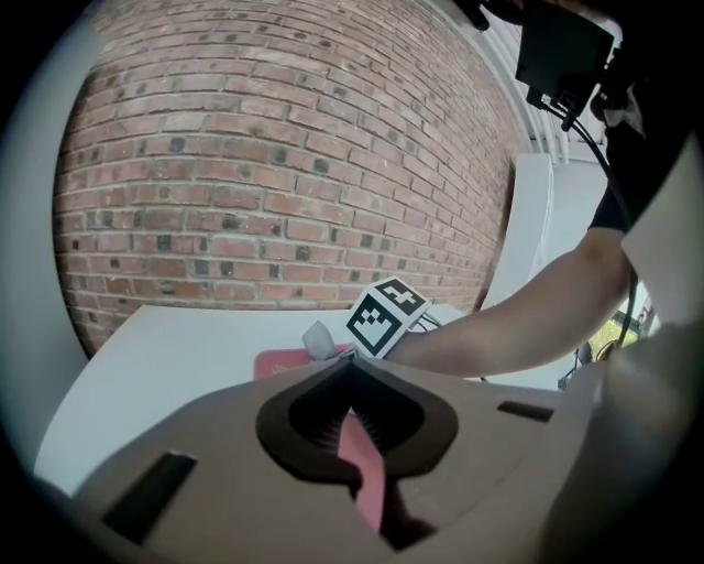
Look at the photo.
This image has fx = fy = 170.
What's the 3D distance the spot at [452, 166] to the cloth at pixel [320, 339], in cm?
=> Approximately 82.7 cm.
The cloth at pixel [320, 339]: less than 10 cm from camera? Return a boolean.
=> False
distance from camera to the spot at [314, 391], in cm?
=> Approximately 7.1 cm.
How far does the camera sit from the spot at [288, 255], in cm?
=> Approximately 42.1 cm.
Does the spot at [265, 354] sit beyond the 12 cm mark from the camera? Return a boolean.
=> True
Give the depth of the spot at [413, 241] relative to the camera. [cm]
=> Approximately 60.6 cm.
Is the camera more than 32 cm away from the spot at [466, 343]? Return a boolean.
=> False
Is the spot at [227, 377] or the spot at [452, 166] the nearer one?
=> The spot at [227, 377].
